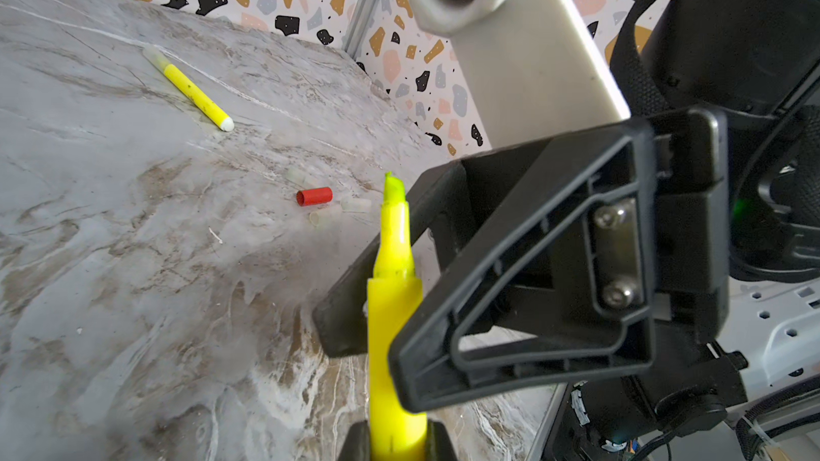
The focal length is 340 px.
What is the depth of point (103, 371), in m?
0.20
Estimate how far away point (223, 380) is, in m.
0.23
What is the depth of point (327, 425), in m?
0.24
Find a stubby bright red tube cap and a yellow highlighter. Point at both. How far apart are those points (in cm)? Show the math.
Stubby bright red tube cap: at (315, 195), depth ≈ 37.4 cm
Yellow highlighter: at (150, 52), depth ≈ 39.4 cm
Difference across the image ≈ 25.0 cm
Depth difference = 39.4 − 37.4 = 2.0 cm
Distance = √(difference across the image² + depth difference²) = √(25.0² + 2.0²) = 25.1 cm
